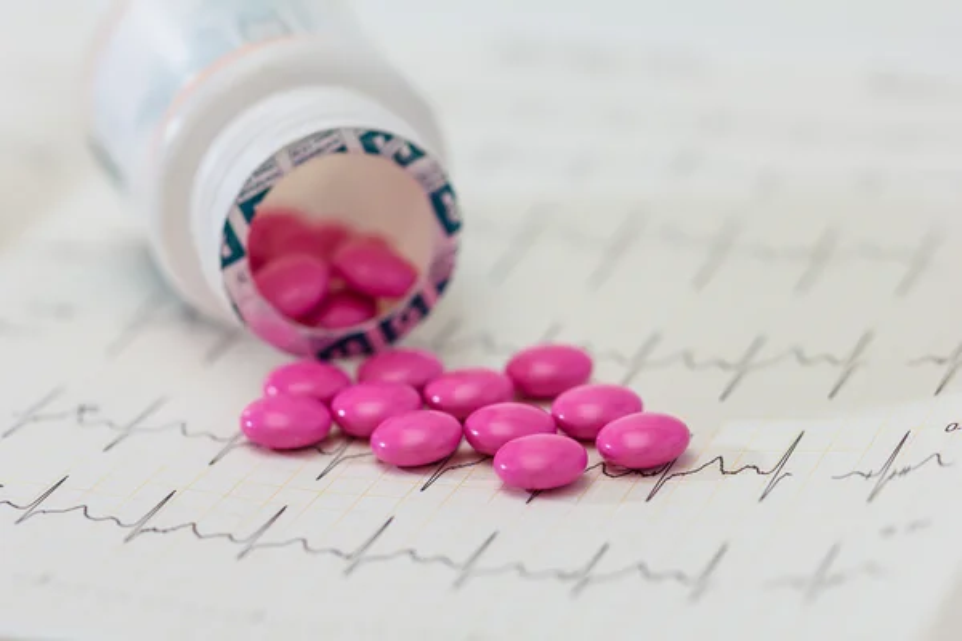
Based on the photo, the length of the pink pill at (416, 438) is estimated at 1.0 centimeters.
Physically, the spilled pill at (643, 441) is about 1.0 centimeters in length.
